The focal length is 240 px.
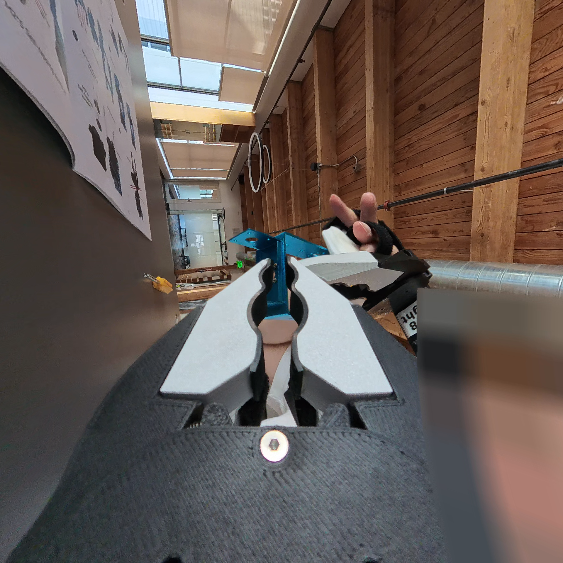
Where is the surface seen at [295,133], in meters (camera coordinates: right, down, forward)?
(0.280, -3.038, 4.851)

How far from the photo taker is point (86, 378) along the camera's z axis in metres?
0.124

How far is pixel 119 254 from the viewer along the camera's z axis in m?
0.197

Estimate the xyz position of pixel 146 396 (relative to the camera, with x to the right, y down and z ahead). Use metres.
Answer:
(-0.036, 0.031, 0.064)

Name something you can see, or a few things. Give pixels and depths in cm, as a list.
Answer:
- wooden ceiling (426, 122): 239.7 cm
- blue metal bracket assembly (271, 247): 16.1 cm

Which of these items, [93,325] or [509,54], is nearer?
[93,325]

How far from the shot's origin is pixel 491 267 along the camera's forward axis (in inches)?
57.77

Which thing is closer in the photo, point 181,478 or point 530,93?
point 181,478

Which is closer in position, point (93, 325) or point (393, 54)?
point (93, 325)

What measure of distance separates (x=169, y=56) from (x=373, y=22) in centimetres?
371.0

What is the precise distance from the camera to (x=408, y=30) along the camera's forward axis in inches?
97.20

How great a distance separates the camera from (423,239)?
8.485 ft

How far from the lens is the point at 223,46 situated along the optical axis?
3888mm

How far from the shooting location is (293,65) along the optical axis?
3.989m

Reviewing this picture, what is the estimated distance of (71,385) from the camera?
0.364ft

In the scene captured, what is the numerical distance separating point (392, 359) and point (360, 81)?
4287 millimetres

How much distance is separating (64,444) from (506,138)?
254.5 cm

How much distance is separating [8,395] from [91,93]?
7.96 inches
